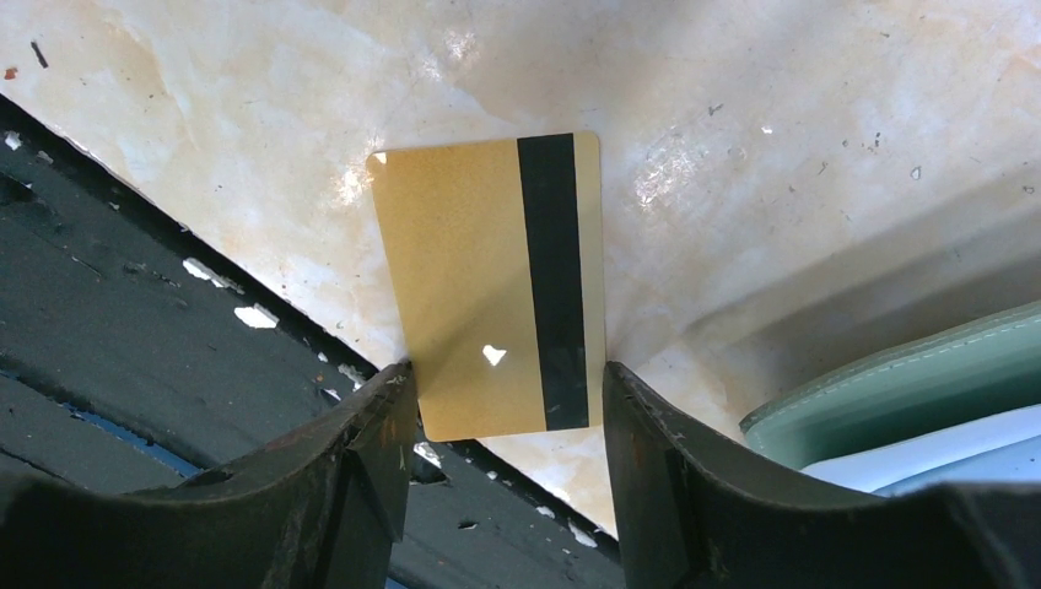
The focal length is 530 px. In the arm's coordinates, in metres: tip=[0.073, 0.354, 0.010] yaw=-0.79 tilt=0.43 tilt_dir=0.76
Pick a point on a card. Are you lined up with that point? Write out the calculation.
Card: at (486, 205)
Where the gripper would land: (506, 371)
Error right in the image ≈ -0.004 m
Error up in the image ≈ 0.048 m
Image right, in the arm's axes = (cos(yaw), sin(yaw)) = (cos(-0.79), sin(-0.79)) = (0.704, -0.710)
Image up, in the arm's axes = (-sin(yaw), cos(yaw)) = (0.710, 0.704)
Move = error right × image right + error up × image up = -0.004 × (0.704, -0.710) + 0.048 × (0.710, 0.704) = (0.031, 0.037) m
Target = tip + move = (0.073, 0.354) + (0.031, 0.037) = (0.104, 0.391) m
Length of the move = √(0.031² + 0.037²) = 0.048 m
Lined up (within 0.02 m)? 0.048 ≥ 0.02, so no
